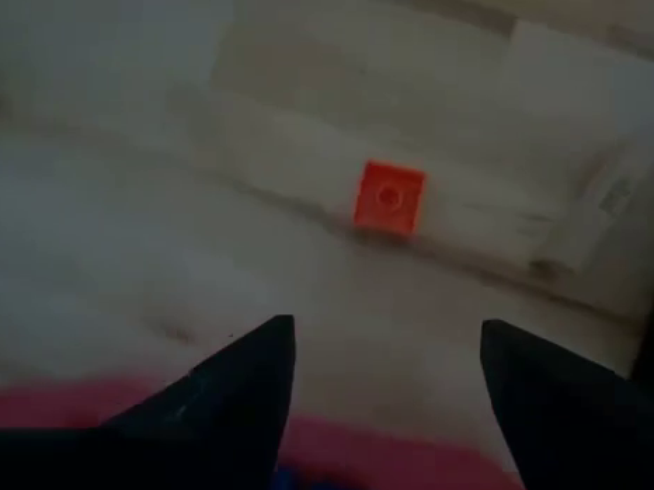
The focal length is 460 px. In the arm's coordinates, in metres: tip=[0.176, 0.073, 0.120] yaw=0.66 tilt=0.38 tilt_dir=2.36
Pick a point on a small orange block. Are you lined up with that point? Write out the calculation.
Small orange block: at (386, 195)
Spot straight below the gripper: (382, 294)
Error right in the image ≈ 0.001 m
Error up in the image ≈ 0.050 m
Image right, in the arm's axes = (cos(yaw), sin(yaw)) = (cos(0.66), sin(0.66)) = (0.790, 0.613)
Image up, in the arm's axes = (-sin(yaw), cos(yaw)) = (-0.613, 0.790)
Move = error right · image right + error up · image up = 0.001 · (0.790, 0.613) + 0.050 · (-0.613, 0.790) = (-0.030, 0.040) m
Target = tip + move = (0.176, 0.073) + (-0.030, 0.040) = (0.146, 0.113) m
Length of the move = √((-0.030)² + 0.040²) = 0.050 m
Lined up (within 0.02 m)? 0.050 ≥ 0.02, so no
